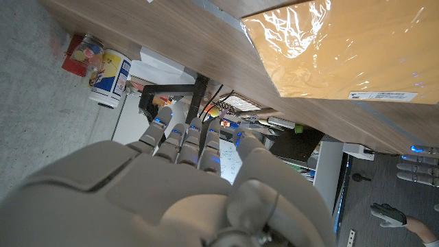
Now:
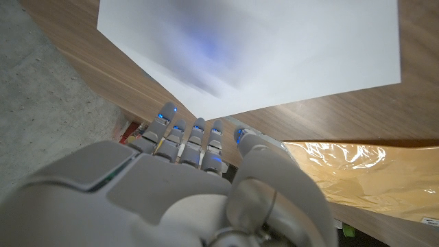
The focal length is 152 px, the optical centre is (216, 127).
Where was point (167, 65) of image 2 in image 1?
out of view
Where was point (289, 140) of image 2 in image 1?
[247, 16]
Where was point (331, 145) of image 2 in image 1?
[286, 11]
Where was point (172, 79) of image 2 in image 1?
out of view
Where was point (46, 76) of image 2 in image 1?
out of view
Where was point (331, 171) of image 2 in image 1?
[285, 53]
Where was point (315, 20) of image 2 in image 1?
out of view
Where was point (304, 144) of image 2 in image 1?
[262, 16]
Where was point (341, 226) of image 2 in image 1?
[293, 126]
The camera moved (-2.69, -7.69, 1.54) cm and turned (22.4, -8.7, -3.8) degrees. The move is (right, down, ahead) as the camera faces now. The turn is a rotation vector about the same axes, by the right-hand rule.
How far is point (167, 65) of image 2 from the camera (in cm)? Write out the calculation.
Same point in image 1: out of view, so can't triangulate
Depth by eye ≈ 22.1 cm
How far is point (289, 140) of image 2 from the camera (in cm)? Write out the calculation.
Same point in image 1: (247, 16)
Lens distortion: small, but non-square pixels can throw off triangulation
Depth by eye ≈ 25.6 cm
